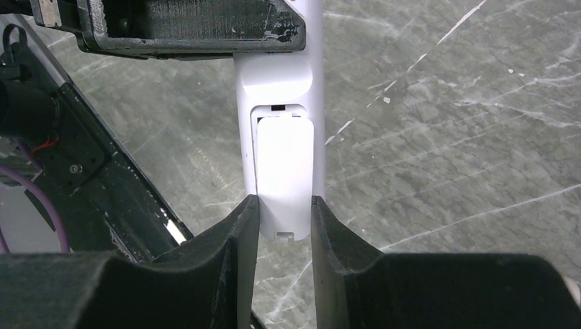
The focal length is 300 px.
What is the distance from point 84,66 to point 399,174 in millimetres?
394

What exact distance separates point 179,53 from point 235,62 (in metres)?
0.031

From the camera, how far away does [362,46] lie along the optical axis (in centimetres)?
31.3

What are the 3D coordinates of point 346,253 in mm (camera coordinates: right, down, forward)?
(13, 23, 76)

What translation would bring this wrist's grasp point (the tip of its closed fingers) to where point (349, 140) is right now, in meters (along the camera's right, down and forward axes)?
(0.061, -0.043, 0.162)

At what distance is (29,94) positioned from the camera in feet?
1.060

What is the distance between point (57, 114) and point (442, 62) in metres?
0.439

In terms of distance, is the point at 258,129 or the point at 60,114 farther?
the point at 60,114

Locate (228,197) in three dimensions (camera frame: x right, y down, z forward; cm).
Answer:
(-7.4, 3.7, 32.8)

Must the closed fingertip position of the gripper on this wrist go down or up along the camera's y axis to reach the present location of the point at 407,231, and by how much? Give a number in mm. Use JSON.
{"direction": "down", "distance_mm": 50}

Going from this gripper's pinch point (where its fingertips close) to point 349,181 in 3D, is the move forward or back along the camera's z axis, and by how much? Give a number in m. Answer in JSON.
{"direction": "forward", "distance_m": 0.160}

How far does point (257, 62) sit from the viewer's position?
139 mm

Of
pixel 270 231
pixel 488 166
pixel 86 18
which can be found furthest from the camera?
pixel 488 166

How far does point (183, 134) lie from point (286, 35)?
0.247 meters

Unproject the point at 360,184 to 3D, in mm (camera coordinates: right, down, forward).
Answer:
(67, 22, 307)

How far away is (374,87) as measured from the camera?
0.310m

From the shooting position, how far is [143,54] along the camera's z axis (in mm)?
138

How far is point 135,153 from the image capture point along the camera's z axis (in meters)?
0.348

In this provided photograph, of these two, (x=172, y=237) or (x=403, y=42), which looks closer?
(x=403, y=42)

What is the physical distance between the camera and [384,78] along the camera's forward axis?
308 mm

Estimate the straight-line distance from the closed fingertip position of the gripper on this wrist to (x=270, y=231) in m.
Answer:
0.020

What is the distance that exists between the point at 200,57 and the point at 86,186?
283 mm

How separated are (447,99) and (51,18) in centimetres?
30.8

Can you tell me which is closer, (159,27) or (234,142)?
(159,27)

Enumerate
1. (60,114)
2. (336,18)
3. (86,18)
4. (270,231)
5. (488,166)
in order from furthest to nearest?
1. (60,114)
2. (336,18)
3. (488,166)
4. (270,231)
5. (86,18)

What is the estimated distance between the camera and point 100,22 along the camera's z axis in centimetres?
11.2

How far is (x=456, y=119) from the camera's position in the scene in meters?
0.296
